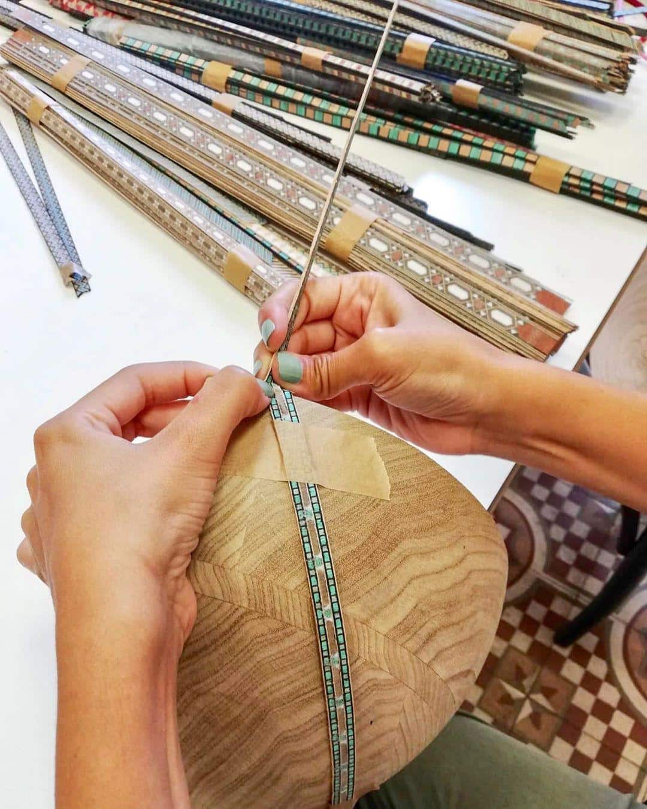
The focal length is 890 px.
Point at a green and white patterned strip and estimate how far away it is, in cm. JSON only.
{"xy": [323, 616], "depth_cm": 41.8}
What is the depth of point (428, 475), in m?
0.48
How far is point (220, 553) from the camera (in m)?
0.43
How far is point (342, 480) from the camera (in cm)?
45.1
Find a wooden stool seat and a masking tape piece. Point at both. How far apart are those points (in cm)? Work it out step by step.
Wooden stool seat: at (385, 613), depth ≈ 42.9 cm
Masking tape piece: at (307, 457), depth ≈ 45.2 cm
Offset across the image ≈ 8.3 cm
Depth offset = 45.2 - 42.9 = 2.3 cm
Straight-line distance = sqrt(offset across the image^2 + depth offset^2) = sqrt(8.3^2 + 2.3^2) = 8.6 cm
